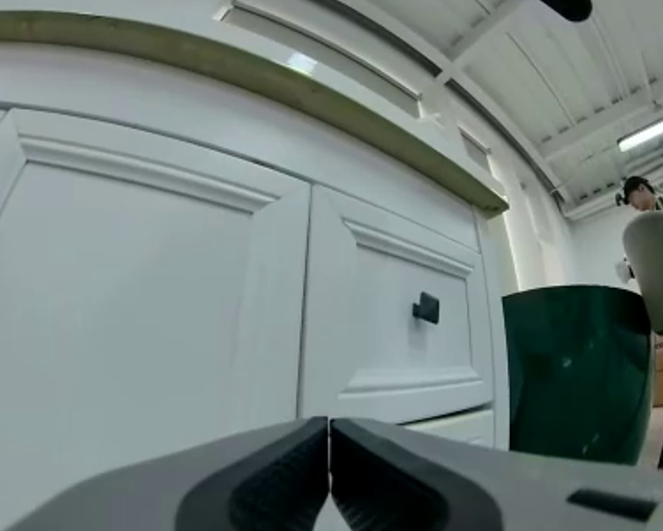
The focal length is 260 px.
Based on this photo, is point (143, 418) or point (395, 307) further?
point (395, 307)

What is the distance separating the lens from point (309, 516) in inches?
3.04

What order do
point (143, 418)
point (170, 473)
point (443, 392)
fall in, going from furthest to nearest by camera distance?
point (443, 392)
point (143, 418)
point (170, 473)

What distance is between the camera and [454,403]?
0.270 meters

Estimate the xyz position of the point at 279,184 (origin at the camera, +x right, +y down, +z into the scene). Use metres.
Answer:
(-0.047, -0.074, 0.237)

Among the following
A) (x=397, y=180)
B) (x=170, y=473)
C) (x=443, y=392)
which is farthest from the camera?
(x=397, y=180)

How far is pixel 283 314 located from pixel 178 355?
81 millimetres

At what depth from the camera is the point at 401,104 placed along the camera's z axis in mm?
1852

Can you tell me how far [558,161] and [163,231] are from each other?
406.0cm

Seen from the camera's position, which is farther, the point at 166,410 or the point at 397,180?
the point at 397,180

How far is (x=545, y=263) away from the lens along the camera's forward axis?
2.571 m

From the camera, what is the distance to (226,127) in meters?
0.229

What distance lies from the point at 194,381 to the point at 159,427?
0.128 feet

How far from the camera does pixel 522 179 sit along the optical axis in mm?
2845

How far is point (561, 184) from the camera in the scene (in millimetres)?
2942

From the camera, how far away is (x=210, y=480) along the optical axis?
54 millimetres

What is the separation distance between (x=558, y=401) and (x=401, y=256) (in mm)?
787

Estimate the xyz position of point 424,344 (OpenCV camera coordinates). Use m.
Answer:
(0.104, 0.088, 0.280)

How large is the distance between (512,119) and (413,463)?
3435 millimetres

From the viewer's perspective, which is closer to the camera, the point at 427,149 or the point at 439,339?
the point at 439,339

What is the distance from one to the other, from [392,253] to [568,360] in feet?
2.426

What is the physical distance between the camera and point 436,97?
6.322 ft

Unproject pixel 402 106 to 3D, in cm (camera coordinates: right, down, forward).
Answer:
(53.6, -120.9, 186.2)
